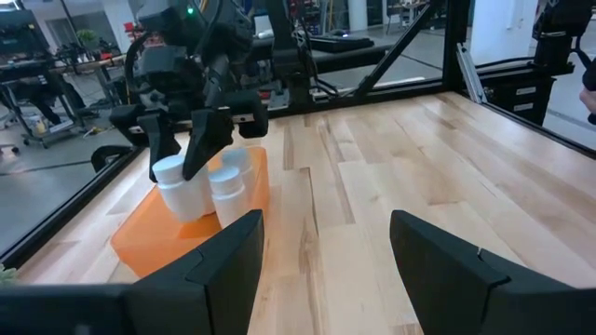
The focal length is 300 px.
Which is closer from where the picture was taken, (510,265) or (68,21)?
(510,265)

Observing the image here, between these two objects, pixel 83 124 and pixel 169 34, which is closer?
pixel 169 34

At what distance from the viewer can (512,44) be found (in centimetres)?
261.8

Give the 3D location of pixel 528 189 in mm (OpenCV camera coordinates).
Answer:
(255, 21, 335)

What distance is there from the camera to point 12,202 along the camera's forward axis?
2.026 m

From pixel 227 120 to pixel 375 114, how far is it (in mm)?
341

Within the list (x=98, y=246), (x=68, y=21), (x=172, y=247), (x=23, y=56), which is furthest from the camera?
(x=68, y=21)

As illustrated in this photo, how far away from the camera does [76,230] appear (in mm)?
400

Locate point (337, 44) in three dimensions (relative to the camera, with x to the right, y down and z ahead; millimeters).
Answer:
(116, -400, 950)

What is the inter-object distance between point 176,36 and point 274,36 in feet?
1.156

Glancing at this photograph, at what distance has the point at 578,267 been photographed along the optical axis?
0.244 m

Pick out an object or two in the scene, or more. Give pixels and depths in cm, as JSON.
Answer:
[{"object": "placed bottle", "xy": [229, 190], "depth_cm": 33.2}]

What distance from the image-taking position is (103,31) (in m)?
3.352

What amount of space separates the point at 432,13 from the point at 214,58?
0.515 meters

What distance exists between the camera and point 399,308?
0.236m

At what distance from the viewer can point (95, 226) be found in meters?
0.400

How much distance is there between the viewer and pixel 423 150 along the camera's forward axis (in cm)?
43.8

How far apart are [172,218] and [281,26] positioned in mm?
442
